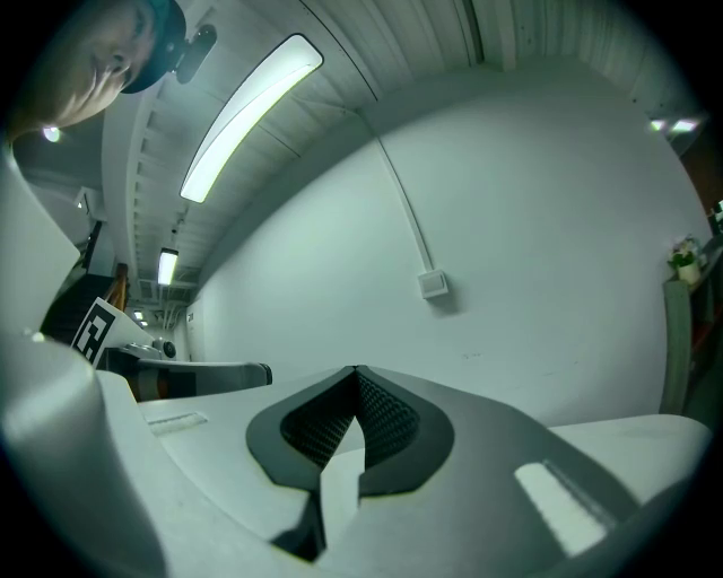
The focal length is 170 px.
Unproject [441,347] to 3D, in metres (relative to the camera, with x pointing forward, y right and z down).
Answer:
(0.502, 0.252, 0.196)

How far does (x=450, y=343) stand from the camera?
19.24 inches

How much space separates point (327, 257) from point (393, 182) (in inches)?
16.90

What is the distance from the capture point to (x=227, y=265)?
4.388 feet

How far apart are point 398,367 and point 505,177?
75.0 centimetres

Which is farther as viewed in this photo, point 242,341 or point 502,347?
point 242,341

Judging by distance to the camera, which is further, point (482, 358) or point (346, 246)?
point (346, 246)

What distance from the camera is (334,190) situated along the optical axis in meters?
0.77

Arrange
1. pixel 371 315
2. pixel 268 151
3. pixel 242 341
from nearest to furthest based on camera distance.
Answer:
pixel 371 315, pixel 268 151, pixel 242 341

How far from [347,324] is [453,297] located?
0.41m

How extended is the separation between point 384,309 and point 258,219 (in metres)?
1.17

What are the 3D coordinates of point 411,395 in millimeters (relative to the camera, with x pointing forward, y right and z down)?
(69, 23, 51)

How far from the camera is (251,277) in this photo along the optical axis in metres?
1.09

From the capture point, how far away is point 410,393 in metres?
0.07

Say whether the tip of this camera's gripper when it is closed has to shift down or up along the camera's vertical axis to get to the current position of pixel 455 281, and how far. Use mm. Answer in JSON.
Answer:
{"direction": "up", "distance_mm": 67}

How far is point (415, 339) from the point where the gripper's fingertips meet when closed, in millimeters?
492

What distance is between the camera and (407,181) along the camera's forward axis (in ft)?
1.94

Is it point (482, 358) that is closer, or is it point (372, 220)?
point (482, 358)

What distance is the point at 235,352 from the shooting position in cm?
121.6

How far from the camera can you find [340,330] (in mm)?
693

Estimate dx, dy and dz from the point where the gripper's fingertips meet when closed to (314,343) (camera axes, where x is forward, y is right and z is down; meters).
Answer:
(0.656, -0.218, 0.218)

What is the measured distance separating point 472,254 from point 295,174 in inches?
43.65

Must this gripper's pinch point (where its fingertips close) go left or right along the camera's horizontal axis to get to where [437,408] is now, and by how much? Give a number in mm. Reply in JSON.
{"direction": "right", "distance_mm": 38}

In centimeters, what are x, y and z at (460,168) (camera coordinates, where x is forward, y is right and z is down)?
(48.7, 34.8, -41.8)

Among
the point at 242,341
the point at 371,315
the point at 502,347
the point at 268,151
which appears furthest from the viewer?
the point at 242,341

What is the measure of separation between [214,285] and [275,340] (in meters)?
1.30

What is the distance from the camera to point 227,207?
3.830ft
